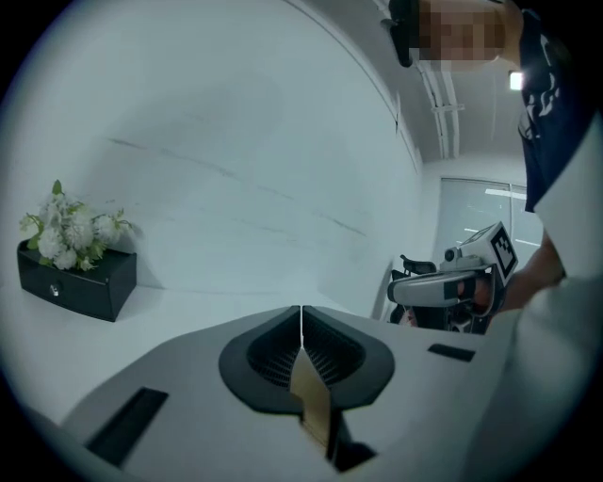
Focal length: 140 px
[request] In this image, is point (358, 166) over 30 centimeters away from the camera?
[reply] yes
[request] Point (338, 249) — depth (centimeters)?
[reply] 63.2 centimeters
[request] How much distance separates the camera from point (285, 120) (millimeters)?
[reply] 365 millimeters
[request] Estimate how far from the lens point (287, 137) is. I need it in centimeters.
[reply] 38.5 centimeters
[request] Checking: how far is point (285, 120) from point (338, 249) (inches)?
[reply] 21.5 inches
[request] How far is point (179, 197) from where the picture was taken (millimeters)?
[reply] 255 millimeters
